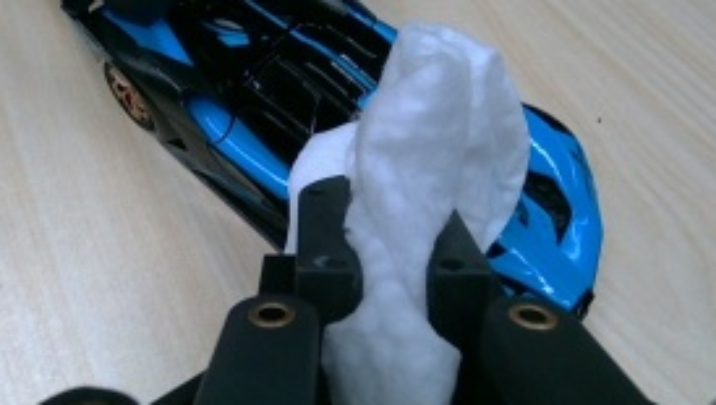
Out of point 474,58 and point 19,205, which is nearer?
point 474,58

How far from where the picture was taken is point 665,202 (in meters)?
0.166

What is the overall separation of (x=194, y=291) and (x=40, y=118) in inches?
2.80

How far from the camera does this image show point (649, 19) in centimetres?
21.1

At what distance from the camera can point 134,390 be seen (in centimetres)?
11.9

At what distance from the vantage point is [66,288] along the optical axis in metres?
0.128

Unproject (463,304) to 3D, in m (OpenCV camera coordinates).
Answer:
(0.014, 0.014, 0.078)

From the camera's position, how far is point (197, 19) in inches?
5.66

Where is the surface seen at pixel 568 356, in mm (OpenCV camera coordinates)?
(23, 17, 66)

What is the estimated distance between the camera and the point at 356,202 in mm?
88

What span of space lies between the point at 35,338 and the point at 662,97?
19.3 cm

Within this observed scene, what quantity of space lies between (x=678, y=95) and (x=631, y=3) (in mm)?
45

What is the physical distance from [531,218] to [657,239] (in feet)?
0.194

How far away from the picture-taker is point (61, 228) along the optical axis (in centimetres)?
13.6

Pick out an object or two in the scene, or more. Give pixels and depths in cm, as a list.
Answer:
- white wipe (437, 168): 8.7 cm

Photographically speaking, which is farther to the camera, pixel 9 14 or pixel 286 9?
pixel 9 14

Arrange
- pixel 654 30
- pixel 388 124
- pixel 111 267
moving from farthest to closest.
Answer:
1. pixel 654 30
2. pixel 111 267
3. pixel 388 124

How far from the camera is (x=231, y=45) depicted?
0.466ft
